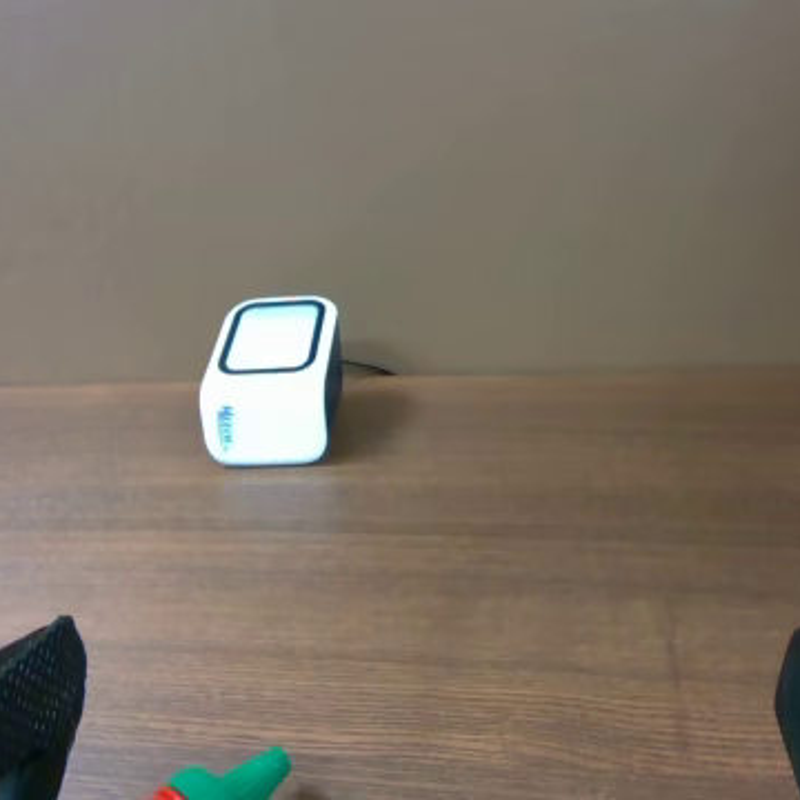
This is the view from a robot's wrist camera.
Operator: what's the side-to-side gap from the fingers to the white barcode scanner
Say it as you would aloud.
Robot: Left eleven centimetres.
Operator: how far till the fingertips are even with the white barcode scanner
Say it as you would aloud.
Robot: Thirty-nine centimetres.
